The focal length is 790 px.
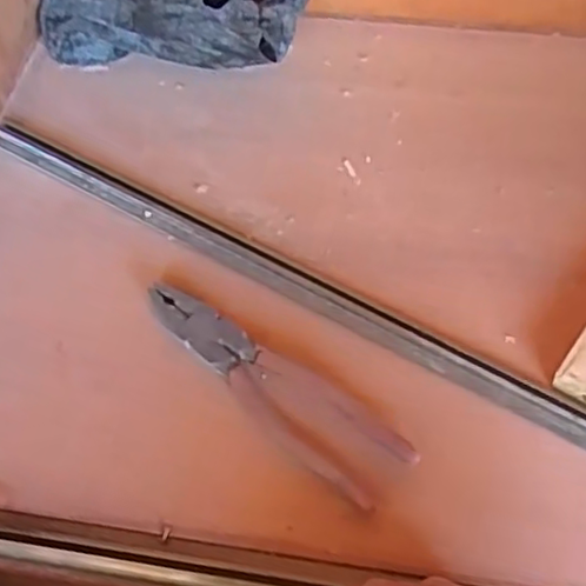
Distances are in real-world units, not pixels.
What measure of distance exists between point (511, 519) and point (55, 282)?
0.319 m

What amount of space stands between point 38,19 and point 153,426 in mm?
388

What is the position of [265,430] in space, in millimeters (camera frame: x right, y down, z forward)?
(-16, 78, 446)

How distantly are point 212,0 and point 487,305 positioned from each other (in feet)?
0.948

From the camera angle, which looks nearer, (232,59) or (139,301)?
(139,301)

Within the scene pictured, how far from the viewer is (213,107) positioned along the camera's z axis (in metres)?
0.620

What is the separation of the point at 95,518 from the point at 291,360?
0.144 meters

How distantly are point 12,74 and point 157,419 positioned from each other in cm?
33.5

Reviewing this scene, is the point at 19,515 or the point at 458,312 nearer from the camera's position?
the point at 19,515

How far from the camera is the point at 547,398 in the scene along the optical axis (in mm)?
454

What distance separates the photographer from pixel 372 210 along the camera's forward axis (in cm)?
55.2

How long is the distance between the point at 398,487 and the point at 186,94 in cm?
36.1

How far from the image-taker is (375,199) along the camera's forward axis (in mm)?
557

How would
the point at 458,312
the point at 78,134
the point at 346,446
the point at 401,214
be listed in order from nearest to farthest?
the point at 346,446 → the point at 458,312 → the point at 401,214 → the point at 78,134

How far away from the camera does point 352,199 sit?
55.8 cm

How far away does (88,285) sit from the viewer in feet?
1.699

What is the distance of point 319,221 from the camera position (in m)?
0.549

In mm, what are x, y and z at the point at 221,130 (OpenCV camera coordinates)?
(-54, -123, 606)

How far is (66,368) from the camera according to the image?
19.10 inches

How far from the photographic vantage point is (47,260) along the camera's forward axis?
534 mm

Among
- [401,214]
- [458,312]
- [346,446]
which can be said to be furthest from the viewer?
[401,214]

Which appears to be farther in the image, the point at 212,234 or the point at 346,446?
the point at 212,234

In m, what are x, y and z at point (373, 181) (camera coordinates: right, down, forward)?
(0.057, -0.079, 0.565)
